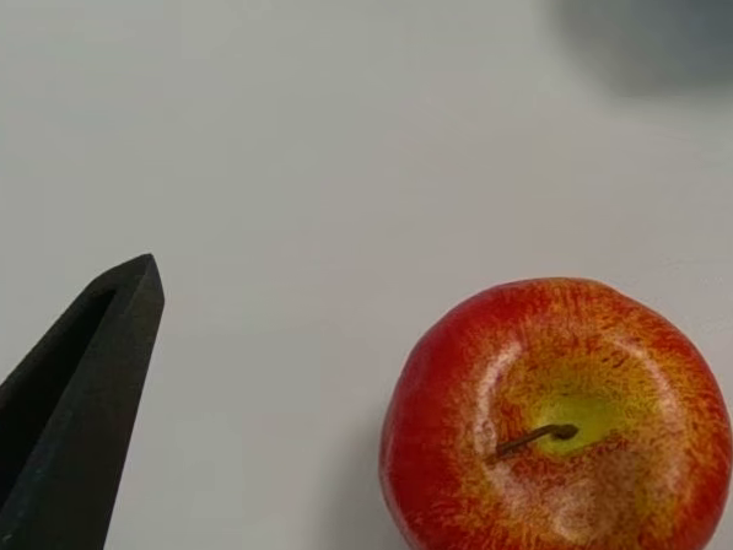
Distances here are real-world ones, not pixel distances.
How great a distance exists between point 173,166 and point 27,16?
101 millimetres

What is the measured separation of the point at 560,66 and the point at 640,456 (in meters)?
0.161

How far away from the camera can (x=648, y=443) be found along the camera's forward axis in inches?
6.16

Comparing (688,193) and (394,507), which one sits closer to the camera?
(394,507)

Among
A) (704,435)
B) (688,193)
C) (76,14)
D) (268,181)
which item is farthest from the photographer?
(76,14)

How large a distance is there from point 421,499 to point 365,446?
0.074 m

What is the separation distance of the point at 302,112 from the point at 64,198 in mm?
90

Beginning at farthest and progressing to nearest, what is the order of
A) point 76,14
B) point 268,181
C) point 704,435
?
1. point 76,14
2. point 268,181
3. point 704,435

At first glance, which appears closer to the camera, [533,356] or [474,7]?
[533,356]

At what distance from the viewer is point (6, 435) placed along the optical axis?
88mm

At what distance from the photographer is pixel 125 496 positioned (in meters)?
0.241

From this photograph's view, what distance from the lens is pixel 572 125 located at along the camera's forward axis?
0.264m

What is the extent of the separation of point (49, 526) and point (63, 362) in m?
0.024

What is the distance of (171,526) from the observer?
0.771 feet

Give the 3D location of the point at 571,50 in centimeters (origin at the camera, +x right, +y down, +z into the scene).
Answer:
(7.2, -7.8, 27.6)

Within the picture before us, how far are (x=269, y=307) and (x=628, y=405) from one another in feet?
0.425

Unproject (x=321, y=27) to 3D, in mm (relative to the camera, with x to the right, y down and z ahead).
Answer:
(-16, -91, 299)

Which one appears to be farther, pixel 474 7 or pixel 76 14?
pixel 76 14

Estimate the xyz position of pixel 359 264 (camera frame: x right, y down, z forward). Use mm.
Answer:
(-2, -3, 258)

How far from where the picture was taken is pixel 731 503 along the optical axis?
209 millimetres

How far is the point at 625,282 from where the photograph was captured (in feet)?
0.784

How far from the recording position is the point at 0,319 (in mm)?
274

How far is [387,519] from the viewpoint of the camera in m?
0.224
